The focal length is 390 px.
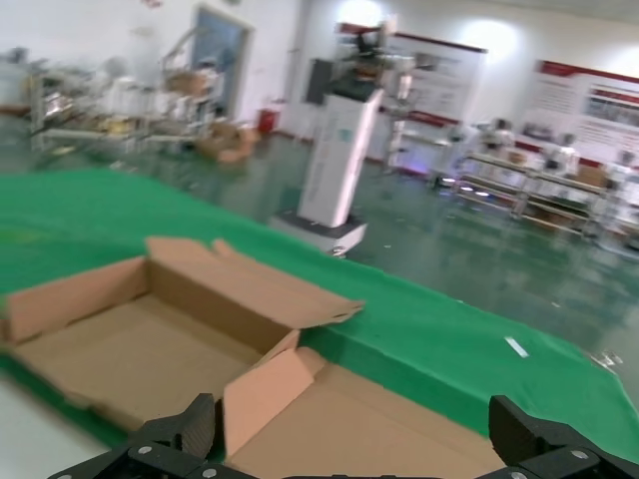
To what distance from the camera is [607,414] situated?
530 millimetres

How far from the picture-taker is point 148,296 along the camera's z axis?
1.748 ft

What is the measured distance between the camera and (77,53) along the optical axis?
14.151ft

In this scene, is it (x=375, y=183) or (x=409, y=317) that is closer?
(x=409, y=317)

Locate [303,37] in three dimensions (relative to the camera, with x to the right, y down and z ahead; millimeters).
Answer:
(-307, -3368, 6397)

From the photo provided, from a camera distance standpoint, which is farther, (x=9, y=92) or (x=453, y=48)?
(x=453, y=48)

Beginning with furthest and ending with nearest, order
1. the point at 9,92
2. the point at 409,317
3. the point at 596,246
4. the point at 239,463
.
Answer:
the point at 596,246 > the point at 9,92 > the point at 409,317 > the point at 239,463

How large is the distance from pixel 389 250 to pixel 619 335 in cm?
177.9

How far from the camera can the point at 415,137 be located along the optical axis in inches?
236.57

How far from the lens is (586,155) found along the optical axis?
18.151 ft

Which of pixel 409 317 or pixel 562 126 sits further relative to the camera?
pixel 562 126

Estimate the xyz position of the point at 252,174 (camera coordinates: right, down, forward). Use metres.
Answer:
(-0.829, -0.809, 4.671)

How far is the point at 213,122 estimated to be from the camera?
17.266 feet

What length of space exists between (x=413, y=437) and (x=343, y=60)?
2.653 metres

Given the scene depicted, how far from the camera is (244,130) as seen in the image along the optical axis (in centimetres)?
522.2

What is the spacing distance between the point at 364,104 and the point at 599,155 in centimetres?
480.5

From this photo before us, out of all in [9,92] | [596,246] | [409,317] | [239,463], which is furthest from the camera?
[596,246]

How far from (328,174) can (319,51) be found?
15.208 ft

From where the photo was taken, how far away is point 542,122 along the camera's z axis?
5.610 meters

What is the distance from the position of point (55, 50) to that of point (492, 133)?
18.310 ft

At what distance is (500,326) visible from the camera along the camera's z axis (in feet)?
2.297

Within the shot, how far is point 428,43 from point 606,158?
3020 mm

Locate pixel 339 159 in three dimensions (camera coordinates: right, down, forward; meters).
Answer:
(0.117, -0.530, 2.509)
